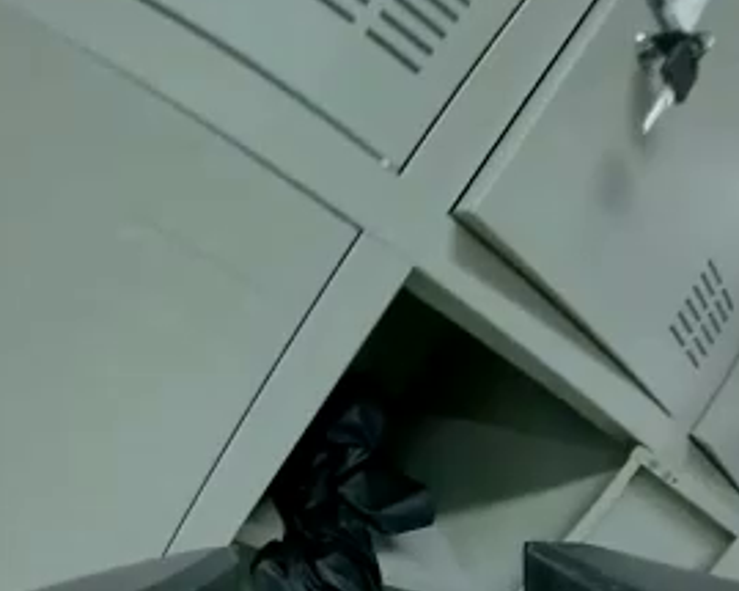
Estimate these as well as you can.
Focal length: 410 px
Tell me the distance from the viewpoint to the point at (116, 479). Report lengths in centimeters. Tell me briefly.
The point at (116, 479) sits about 20.4 centimetres away.

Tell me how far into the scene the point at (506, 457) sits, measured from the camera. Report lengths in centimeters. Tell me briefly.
It's 38.4 centimetres away.

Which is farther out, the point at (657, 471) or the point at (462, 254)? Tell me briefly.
The point at (657, 471) is more distant.

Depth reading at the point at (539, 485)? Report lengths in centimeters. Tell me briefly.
Its depth is about 34.1 centimetres.

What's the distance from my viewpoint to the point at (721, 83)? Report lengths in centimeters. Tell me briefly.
Around 23.4 centimetres.

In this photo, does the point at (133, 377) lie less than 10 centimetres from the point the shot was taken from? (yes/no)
no

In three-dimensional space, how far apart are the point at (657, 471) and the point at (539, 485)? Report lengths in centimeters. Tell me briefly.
approx 11.0 centimetres

